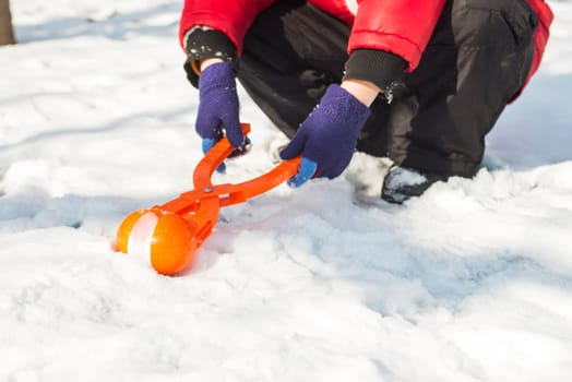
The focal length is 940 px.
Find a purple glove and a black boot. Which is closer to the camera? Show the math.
Purple glove: pixel (328, 135), depth ~ 127.2 cm
Black boot: pixel (407, 183), depth ~ 145.6 cm
Comparison: 127.2 < 145.6
Closer to the camera: purple glove
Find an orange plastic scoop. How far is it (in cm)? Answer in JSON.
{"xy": [192, 213], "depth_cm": 122.4}
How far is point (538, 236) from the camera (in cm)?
132.6
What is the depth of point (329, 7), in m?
1.473
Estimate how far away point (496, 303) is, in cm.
116.5
